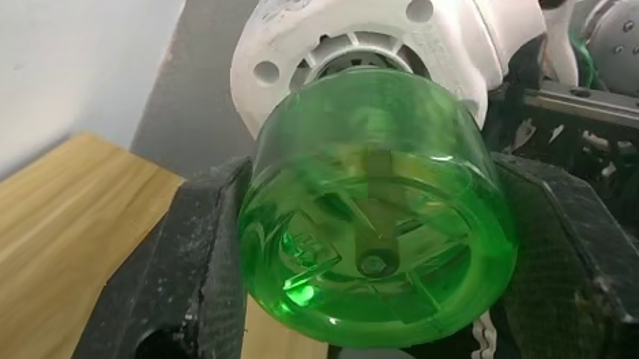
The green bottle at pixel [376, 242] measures 0.039 m across.
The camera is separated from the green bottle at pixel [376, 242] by 0.084 m.
